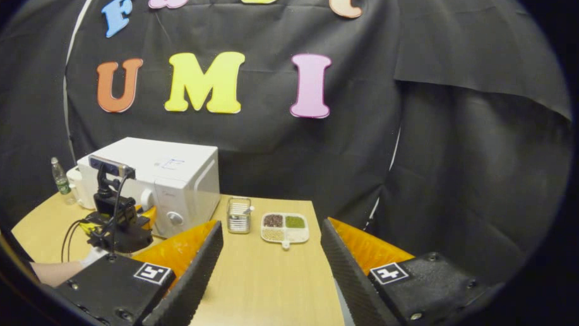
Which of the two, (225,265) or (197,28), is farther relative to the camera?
(197,28)

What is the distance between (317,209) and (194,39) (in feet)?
3.693

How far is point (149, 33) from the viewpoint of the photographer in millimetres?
593

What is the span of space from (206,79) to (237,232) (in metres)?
0.721

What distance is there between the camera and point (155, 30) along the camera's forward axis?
0.598 meters

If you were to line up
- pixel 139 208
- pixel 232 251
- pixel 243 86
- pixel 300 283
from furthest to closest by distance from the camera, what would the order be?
pixel 243 86 > pixel 232 251 > pixel 300 283 > pixel 139 208

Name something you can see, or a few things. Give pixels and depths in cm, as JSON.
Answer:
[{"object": "basket", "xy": [238, 215], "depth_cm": 61.9}, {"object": "oven", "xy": [163, 184], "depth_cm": 41.0}, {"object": "tray", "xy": [285, 228], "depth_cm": 66.4}]

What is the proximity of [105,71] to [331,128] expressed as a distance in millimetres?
1213

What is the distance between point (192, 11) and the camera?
0.595 metres

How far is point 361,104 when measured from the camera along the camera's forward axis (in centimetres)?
82.3

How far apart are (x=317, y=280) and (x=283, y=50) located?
95.0cm

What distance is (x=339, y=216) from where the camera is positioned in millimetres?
1053

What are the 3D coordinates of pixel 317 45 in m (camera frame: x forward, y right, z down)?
(0.718, 0.135, -0.561)

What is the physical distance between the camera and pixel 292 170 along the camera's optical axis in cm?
92.6

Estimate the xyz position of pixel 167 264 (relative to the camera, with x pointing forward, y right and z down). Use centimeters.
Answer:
(7.9, -6.1, 6.3)

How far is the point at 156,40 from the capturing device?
628 mm

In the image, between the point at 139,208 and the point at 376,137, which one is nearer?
the point at 139,208

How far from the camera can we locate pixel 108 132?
29.21 inches
